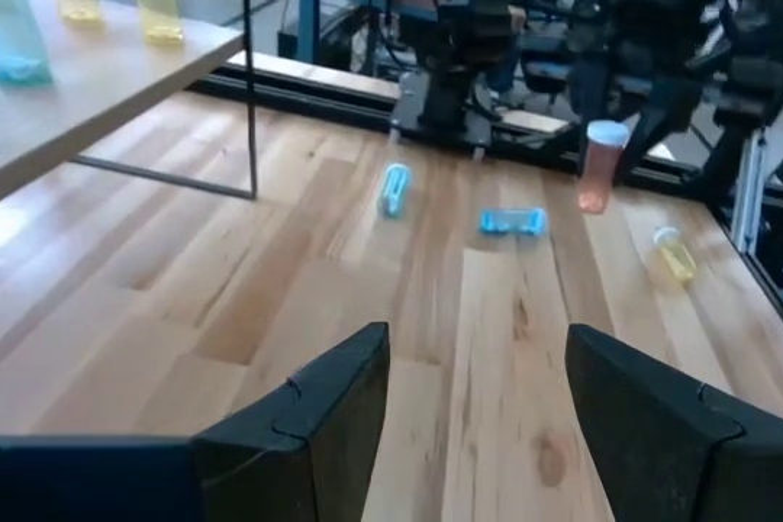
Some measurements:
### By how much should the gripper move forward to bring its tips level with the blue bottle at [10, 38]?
approximately 14.4 cm

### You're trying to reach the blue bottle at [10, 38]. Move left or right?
left

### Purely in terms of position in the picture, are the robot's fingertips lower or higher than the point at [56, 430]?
higher

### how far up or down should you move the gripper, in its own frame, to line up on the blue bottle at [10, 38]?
up: 8.0 cm

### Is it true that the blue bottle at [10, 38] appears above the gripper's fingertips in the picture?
yes

